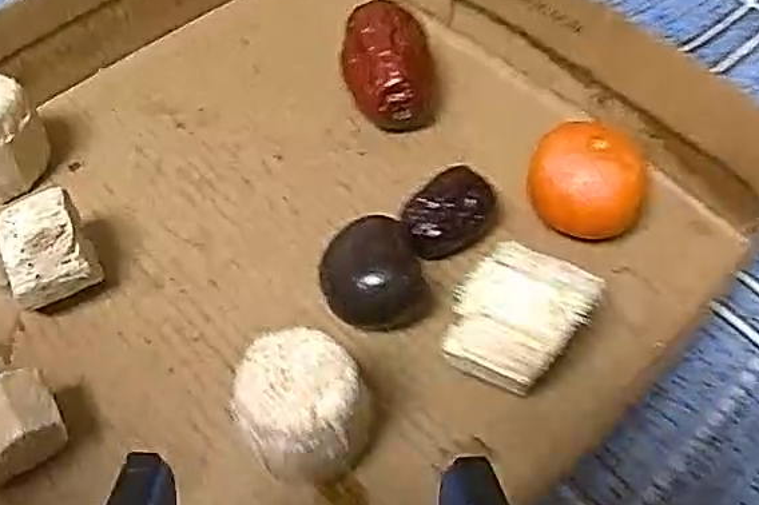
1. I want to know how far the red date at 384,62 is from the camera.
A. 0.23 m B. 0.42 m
A
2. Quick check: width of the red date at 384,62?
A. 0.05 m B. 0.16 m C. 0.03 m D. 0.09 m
C
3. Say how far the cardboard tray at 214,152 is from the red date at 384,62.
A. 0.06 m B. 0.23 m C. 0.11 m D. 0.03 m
A
